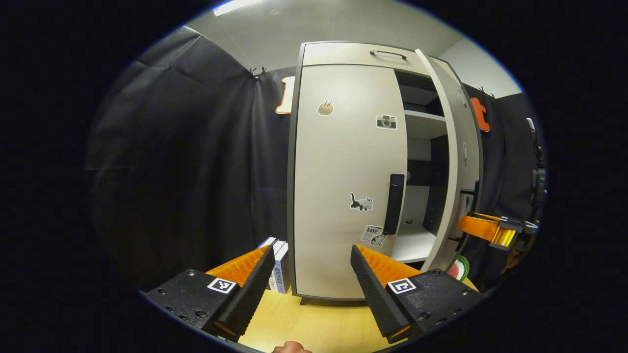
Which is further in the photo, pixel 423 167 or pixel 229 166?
pixel 229 166

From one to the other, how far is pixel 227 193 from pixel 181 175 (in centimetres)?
27.4

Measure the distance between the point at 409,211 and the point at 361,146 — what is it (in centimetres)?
44.6

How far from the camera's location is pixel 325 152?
13.37 inches

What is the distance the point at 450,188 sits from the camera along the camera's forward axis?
0.268 m

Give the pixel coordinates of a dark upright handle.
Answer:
(394, 203)

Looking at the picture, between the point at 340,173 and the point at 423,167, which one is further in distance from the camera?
the point at 423,167

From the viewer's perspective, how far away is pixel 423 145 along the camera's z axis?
52.2 centimetres

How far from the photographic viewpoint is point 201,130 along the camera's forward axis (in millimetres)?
503

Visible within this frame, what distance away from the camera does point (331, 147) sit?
336mm

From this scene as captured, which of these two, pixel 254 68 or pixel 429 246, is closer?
pixel 429 246

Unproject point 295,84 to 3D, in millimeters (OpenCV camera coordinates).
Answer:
(-53, -280, 343)

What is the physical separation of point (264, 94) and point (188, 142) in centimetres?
59.4

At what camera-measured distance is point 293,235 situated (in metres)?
0.368

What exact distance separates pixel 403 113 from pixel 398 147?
0.094 metres

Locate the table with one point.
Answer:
[314, 323]

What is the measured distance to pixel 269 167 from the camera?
826 millimetres

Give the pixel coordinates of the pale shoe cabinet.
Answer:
(343, 53)

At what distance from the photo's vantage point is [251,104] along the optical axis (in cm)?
80.6

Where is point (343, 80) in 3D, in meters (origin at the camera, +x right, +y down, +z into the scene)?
(0.072, -0.279, 0.317)
